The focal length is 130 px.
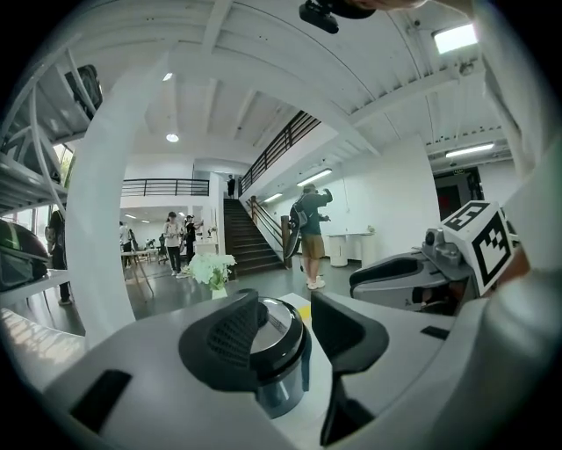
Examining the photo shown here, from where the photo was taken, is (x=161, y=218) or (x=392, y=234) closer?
(x=392, y=234)

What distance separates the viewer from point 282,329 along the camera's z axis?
0.222 m

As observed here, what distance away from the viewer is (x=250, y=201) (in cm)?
507.7

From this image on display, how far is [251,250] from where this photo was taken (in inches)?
135.38

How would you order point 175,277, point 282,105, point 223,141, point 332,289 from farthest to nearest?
1. point 223,141
2. point 282,105
3. point 175,277
4. point 332,289

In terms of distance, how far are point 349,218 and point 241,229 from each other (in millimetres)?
3234

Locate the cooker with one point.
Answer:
(279, 352)

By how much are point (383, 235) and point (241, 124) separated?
23.827ft

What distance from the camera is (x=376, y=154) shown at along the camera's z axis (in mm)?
2318

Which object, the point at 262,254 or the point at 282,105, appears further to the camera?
the point at 282,105

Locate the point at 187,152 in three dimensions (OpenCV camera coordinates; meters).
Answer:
(-4.795, -3.737, 5.259)

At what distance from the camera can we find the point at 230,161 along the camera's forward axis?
6924 mm

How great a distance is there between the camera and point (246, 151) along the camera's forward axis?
6.824 metres

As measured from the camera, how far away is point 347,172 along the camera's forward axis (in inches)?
121.07

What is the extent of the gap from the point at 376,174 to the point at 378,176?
3.04 inches

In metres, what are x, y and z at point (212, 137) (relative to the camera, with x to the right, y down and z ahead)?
(-3.808, -4.782, 5.778)

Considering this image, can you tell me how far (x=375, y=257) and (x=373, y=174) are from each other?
1.809 metres

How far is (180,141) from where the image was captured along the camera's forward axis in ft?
16.170
